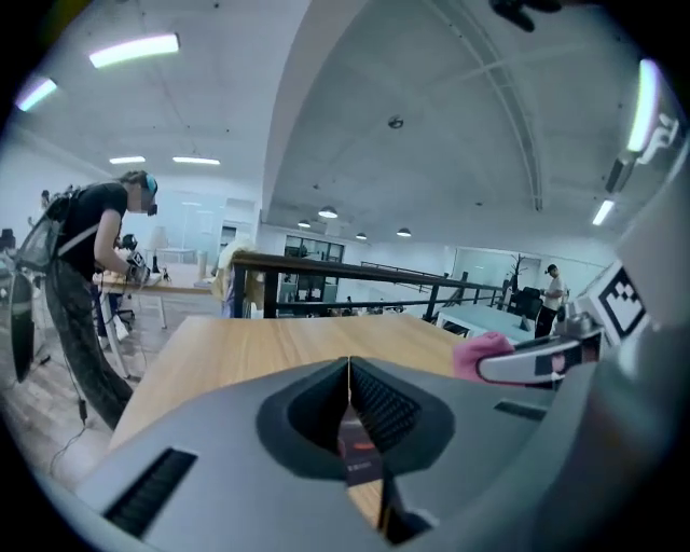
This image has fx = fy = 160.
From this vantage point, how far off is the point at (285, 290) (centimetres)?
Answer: Its depth is about 668.3 centimetres.
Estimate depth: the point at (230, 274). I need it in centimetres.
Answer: About 64.6 centimetres.
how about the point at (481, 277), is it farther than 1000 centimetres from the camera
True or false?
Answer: false
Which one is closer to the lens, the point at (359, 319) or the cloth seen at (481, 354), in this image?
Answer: I'd say the cloth seen at (481, 354).
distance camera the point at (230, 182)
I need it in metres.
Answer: That's 3.592 metres.
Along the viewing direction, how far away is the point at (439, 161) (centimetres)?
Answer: Looks like 262.0 centimetres.
